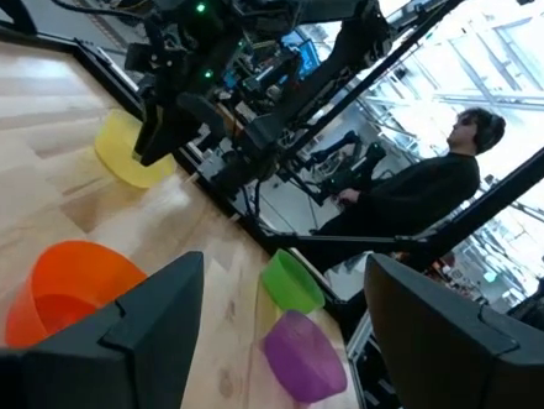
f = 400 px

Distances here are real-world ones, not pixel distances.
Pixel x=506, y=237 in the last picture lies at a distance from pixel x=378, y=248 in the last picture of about 429.1cm.
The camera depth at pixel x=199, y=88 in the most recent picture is 45.0cm.
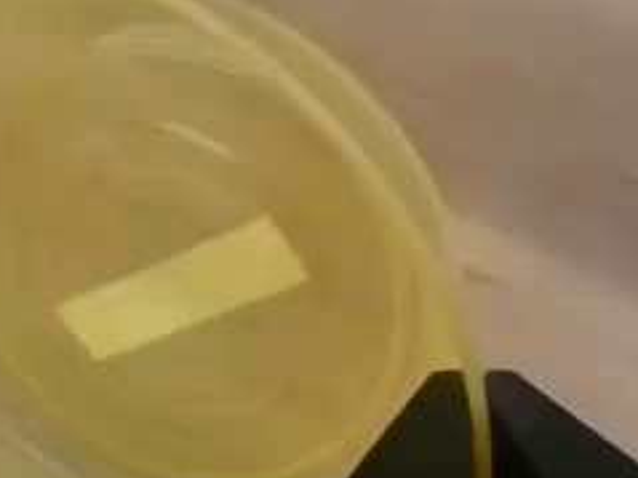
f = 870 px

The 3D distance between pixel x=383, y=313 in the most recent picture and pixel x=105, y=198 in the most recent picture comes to 5.0cm.
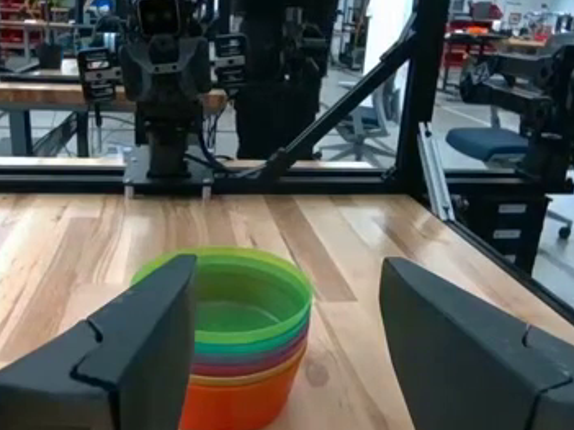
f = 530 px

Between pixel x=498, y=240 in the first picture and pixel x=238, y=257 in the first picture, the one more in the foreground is pixel x=238, y=257 in the first picture.
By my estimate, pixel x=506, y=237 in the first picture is 439.0cm from the camera.
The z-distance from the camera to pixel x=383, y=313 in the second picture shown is 14.2cm.
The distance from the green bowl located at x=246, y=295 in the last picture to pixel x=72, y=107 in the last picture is 142.9cm.
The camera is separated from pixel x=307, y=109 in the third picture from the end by 61.5cm.
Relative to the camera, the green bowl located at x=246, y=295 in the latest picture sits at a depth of 37.1cm.
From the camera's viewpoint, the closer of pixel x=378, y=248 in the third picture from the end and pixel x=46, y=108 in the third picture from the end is pixel x=46, y=108 in the third picture from the end.
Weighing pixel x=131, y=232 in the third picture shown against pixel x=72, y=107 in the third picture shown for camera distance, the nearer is pixel x=131, y=232 in the third picture shown.
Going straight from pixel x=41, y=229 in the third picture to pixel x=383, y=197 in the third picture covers 47.8cm.
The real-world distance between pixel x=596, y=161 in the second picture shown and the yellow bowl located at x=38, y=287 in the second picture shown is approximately 9.9cm.
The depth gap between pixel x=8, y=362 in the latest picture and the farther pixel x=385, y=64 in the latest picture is 37.8cm.
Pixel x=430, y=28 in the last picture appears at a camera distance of 74.0cm.
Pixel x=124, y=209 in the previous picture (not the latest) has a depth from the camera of 14.9cm.
